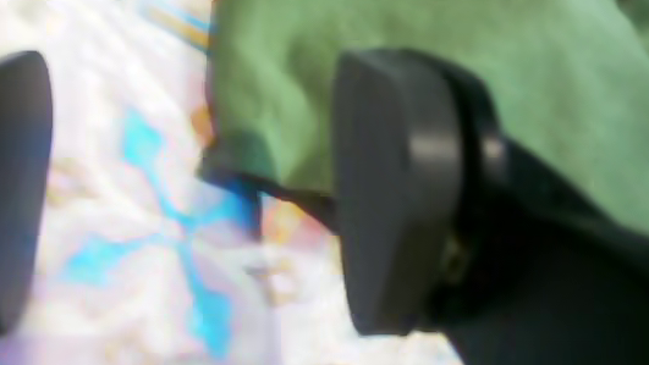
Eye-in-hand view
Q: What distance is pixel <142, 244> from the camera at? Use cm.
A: 15.8 centimetres
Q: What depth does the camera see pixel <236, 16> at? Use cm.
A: 17.6 centimetres
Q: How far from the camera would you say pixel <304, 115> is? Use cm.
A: 18.0 centimetres
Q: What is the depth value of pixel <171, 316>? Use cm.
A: 16.0 centimetres
